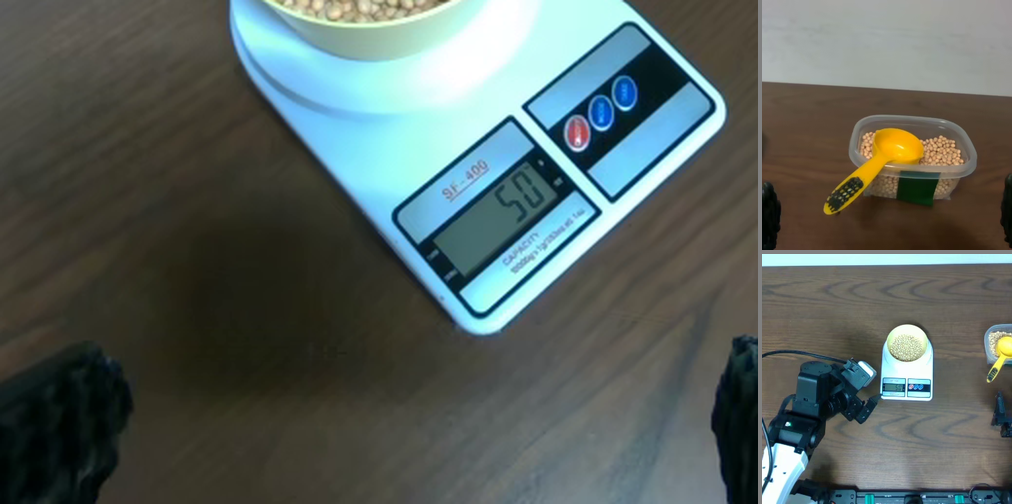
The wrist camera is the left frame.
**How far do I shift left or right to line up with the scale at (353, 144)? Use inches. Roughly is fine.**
left 1in

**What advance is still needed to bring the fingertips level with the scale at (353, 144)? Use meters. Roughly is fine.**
0.17m

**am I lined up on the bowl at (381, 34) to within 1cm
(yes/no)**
no

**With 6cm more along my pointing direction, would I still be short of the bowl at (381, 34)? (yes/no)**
yes

